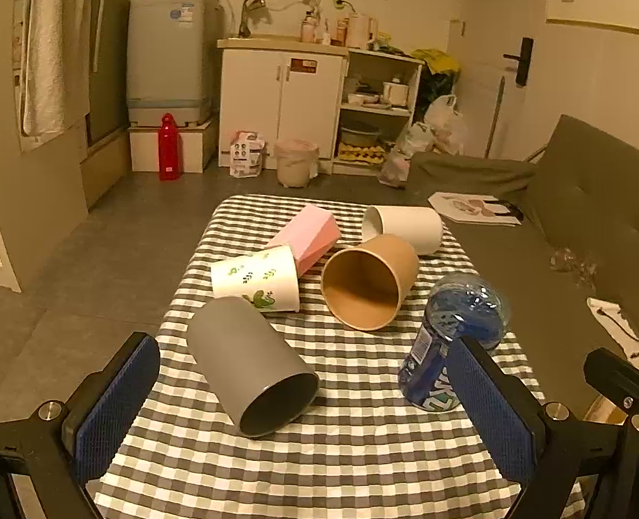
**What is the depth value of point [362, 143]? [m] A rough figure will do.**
Approx. 2.17 m.

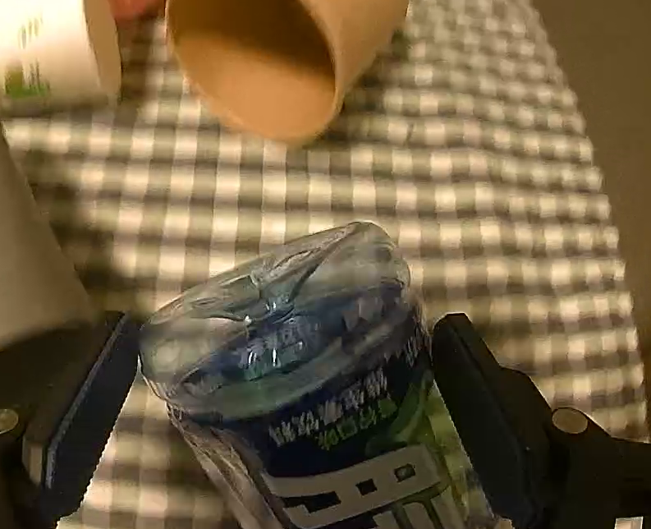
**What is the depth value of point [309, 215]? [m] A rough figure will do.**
Approx. 0.22 m.

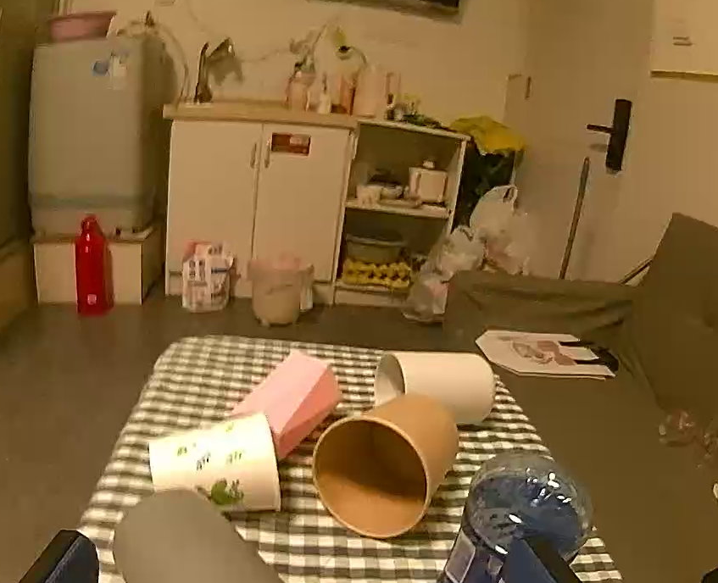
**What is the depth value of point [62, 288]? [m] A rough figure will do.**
Approx. 1.89 m.

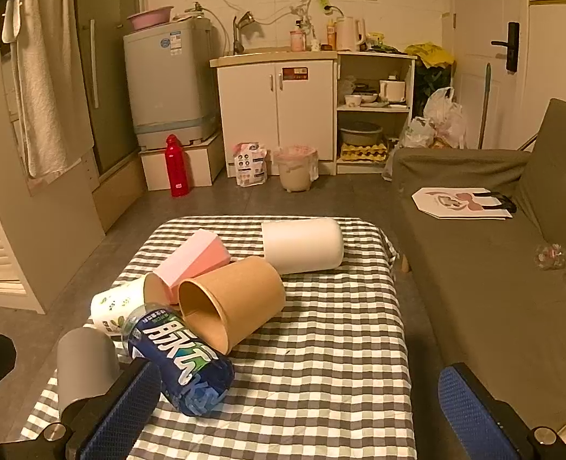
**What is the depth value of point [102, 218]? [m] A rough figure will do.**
Approx. 1.67 m.

